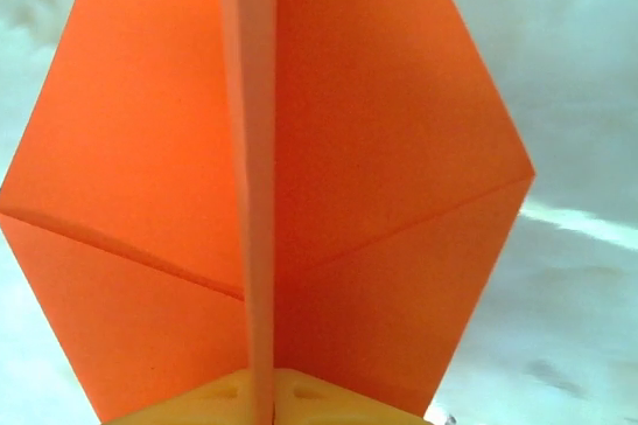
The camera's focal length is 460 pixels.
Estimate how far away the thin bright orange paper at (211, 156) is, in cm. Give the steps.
Real size ≈ 8.3 cm
Endpoints: (42, 90), (491, 266)
Apparent size = √((491 - 42)² + (266 - 90)²) = 482 px
Distance from the camera = focal length × real size / apparent size = 460 × 8.3 / 482 = 7.9 cm
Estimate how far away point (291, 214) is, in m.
0.075
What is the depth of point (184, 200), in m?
0.076
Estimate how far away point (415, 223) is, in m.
0.078
